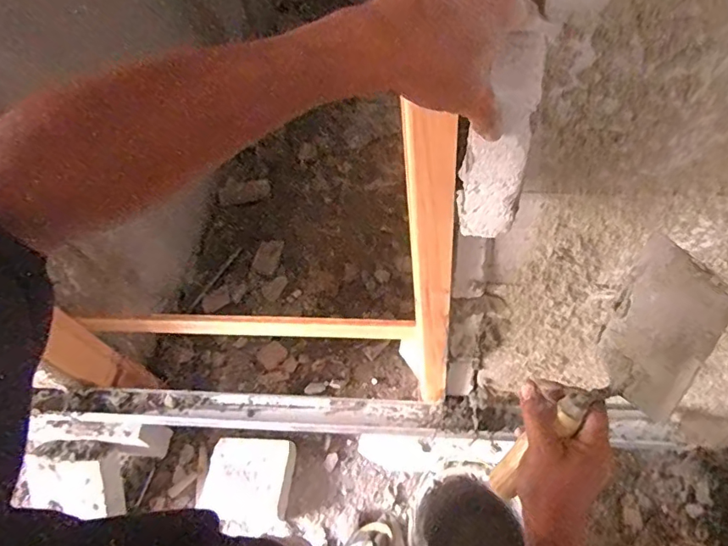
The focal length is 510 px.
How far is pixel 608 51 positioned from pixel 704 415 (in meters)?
0.944

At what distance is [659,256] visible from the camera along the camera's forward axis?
1.199 feet

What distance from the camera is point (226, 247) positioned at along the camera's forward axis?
172.7cm

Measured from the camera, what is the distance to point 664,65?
1.326 ft

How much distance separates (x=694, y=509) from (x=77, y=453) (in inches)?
58.08

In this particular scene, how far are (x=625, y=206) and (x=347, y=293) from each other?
1194 mm

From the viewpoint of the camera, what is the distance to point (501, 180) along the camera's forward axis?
42.4cm

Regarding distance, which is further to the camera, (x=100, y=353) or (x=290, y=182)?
(x=290, y=182)

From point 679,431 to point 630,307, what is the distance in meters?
0.828

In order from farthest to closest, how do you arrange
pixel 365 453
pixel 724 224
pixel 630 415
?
pixel 365 453 → pixel 630 415 → pixel 724 224

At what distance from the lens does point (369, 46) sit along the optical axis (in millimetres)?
293

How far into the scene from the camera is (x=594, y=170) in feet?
1.665

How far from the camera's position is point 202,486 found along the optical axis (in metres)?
1.297

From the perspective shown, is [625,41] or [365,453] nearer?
[625,41]

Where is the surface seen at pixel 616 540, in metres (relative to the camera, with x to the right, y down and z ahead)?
(0.606, 0.642, 1.175)

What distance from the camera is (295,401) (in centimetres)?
113.2

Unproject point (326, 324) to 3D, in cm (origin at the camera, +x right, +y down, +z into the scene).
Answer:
(-7.9, 11.0, 109.2)

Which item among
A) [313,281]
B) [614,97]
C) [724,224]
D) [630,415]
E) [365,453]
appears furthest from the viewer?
[313,281]

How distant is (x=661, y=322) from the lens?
1.224 feet

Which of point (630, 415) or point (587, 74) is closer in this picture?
point (587, 74)

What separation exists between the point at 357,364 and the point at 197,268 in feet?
2.083

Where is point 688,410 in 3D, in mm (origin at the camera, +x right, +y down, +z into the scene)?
(671, 285, 1002)

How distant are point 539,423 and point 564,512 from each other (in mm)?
70
